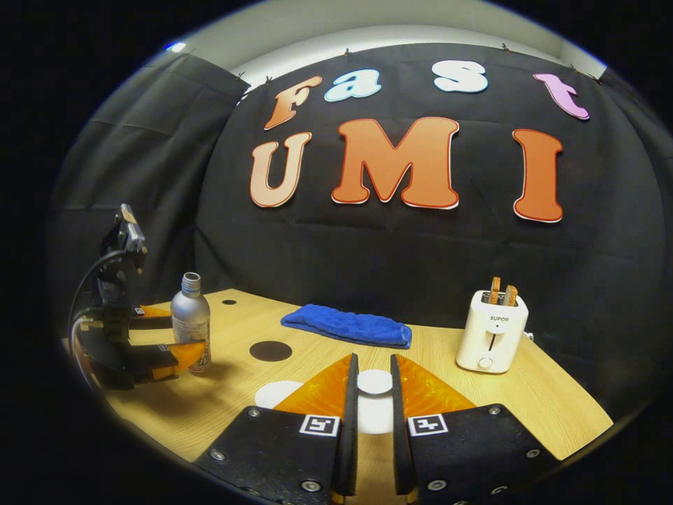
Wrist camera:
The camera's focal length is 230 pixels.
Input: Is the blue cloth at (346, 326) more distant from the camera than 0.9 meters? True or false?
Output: false
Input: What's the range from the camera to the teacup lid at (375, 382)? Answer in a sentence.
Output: The teacup lid at (375, 382) is at a depth of 0.109 meters.
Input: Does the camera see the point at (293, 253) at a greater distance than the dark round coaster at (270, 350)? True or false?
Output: true
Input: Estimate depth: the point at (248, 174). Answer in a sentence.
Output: In this image, the depth of the point at (248, 174) is roughly 0.862 meters.
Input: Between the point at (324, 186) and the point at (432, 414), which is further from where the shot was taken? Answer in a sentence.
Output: Of the point at (432, 414) and the point at (324, 186), the more remote from the camera is the point at (324, 186).
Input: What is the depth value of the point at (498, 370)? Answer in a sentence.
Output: The camera is separated from the point at (498, 370) by 0.292 meters.
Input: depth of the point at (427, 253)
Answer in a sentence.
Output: The point at (427, 253) lies at roughly 0.564 meters from the camera.
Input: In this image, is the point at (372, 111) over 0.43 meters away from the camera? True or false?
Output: true
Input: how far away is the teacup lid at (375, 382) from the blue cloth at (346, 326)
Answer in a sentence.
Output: Measured point to point, the blue cloth at (346, 326) and the teacup lid at (375, 382) are 0.474 meters apart.
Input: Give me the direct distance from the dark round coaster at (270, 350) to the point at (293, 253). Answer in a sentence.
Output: The direct distance between the dark round coaster at (270, 350) and the point at (293, 253) works out to 0.400 meters.
